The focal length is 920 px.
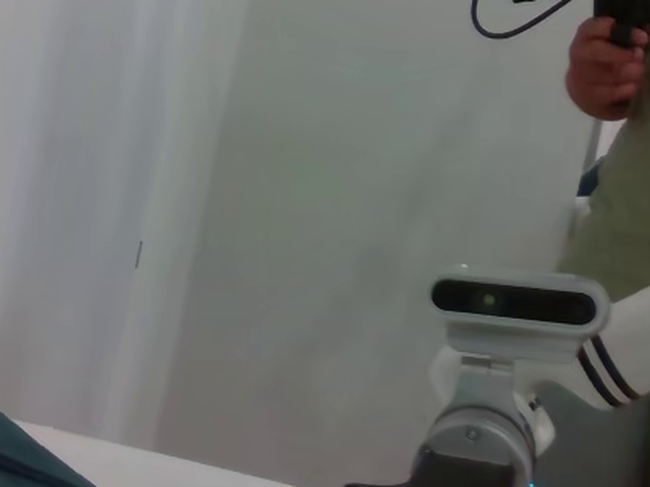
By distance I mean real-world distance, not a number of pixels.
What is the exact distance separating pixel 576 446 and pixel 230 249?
908mm

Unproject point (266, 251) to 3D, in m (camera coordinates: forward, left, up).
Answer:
(1.674, 0.106, -0.014)

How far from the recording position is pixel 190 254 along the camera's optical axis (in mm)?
1627

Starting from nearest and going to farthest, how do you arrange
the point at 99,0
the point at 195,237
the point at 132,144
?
the point at 99,0, the point at 132,144, the point at 195,237

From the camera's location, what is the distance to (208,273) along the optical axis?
1.67 meters

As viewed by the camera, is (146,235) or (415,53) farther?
(415,53)

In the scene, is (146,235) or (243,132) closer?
(146,235)

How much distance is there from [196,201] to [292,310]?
27.3 centimetres

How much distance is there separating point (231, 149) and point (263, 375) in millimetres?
416

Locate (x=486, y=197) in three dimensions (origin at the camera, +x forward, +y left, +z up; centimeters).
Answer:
(170.3, -29.5, 8.4)

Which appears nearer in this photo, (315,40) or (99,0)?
(99,0)

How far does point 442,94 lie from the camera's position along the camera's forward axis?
168.2 centimetres

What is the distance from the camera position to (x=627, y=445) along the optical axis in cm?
85.6

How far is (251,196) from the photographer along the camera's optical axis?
65.68 inches

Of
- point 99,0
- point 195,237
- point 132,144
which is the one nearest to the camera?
point 99,0

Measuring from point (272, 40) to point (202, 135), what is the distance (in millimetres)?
249

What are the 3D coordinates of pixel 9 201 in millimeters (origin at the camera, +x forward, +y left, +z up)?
(875, 301, 41)

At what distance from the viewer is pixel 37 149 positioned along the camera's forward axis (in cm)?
90.9

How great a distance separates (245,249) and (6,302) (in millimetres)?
766

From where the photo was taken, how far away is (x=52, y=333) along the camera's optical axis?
106.3cm

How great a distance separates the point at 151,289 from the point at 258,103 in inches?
16.97

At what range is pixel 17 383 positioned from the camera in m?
1.00

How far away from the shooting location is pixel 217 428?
1691 mm
